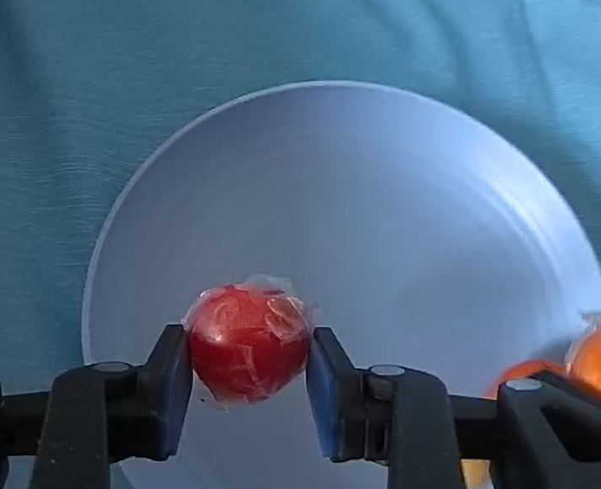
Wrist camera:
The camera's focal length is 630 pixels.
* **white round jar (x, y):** not in this picture
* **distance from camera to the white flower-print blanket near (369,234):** not in this picture
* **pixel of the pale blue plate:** (355,167)
